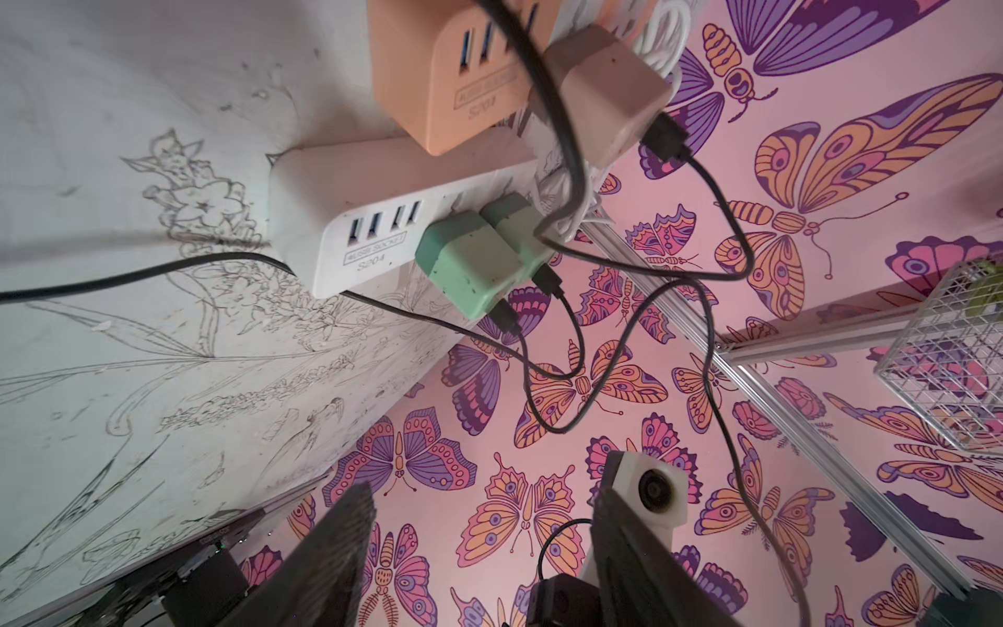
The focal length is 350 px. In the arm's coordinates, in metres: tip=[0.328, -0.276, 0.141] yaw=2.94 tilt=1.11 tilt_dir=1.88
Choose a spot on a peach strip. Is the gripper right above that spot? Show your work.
Peach strip: at (434, 82)
Spot straight below the gripper: (208, 183)
Offset right in the picture ≈ 0.072 m
Offset up in the picture ≈ 0.009 m
Picture right, in the arm's axes = (cos(yaw), sin(yaw)) = (cos(2.94), sin(2.94)) = (-0.980, 0.200)
Picture up, in the arm's axes = (-sin(yaw), cos(yaw)) = (-0.200, -0.980)
Move = offset right · picture right + offset up · picture up = 0.072 · (-0.980, 0.200) + 0.009 · (-0.200, -0.980) = (-0.072, 0.006) m
Goal = tip + move = (0.328, -0.276) + (-0.072, 0.006) = (0.256, -0.270) m
Distance to move = √((-0.072)² + 0.006²) = 0.072 m
Lined up (within 0.02 m)? 0.072 ≥ 0.02, so no
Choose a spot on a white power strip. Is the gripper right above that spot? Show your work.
White power strip: at (336, 218)
Spot straight below the gripper: (208, 183)
Offset right in the picture ≈ 0.023 m
Offset up in the picture ≈ -0.011 m
Picture right, in the arm's axes = (cos(yaw), sin(yaw)) = (cos(2.94), sin(2.94)) = (-0.980, 0.200)
Picture up, in the arm's axes = (-sin(yaw), cos(yaw)) = (-0.200, -0.980)
Move = offset right · picture right + offset up · picture up = 0.023 · (-0.980, 0.200) + (-0.011) · (-0.200, -0.980) = (-0.020, 0.015) m
Goal = tip + move = (0.328, -0.276) + (-0.020, 0.015) = (0.308, -0.261) m
Distance to move = √((-0.020)² + 0.015²) = 0.025 m
Lined up (within 0.02 m)? 0.025 ≥ 0.02, so no
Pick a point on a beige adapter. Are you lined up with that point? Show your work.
Beige adapter: at (602, 93)
Spot straight below the gripper: (208, 183)
Offset right in the picture ≈ 0.128 m
Offset up in the picture ≈ -0.015 m (as if seen from straight overhead; perspective puts the point's pixel above the landing spot)
Picture right, in the arm's axes = (cos(yaw), sin(yaw)) = (cos(2.94), sin(2.94)) = (-0.980, 0.200)
Picture up, in the arm's axes = (-sin(yaw), cos(yaw)) = (-0.200, -0.980)
Move = offset right · picture right + offset up · picture up = 0.128 · (-0.980, 0.200) + (-0.015) · (-0.200, -0.980) = (-0.122, 0.040) m
Goal = tip + move = (0.328, -0.276) + (-0.122, 0.040) = (0.206, -0.236) m
Distance to move = √((-0.122)² + 0.040²) = 0.128 m
Lined up (within 0.02 m)? 0.128 ≥ 0.02, so no
